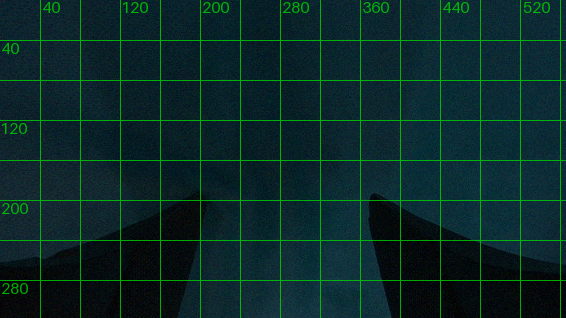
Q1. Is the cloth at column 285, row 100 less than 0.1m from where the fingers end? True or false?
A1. true

